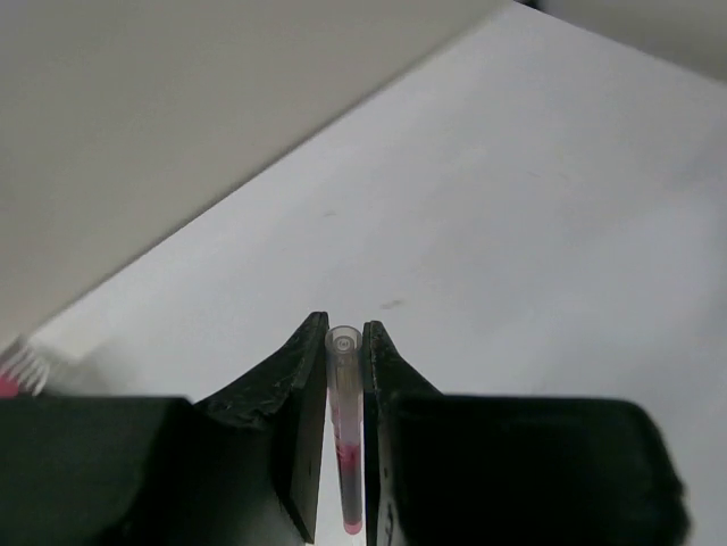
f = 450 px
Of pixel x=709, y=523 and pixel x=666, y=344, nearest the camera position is pixel x=709, y=523.
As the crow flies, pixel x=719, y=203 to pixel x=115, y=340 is 77.1 centimetres.
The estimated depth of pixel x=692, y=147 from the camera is 57.9 centimetres.
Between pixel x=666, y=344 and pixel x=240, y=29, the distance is 58.5 centimetres.
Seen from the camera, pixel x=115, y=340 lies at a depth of 57.4 centimetres.
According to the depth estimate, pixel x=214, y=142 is 59.6 centimetres from the camera.
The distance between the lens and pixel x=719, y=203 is 53.2 centimetres.
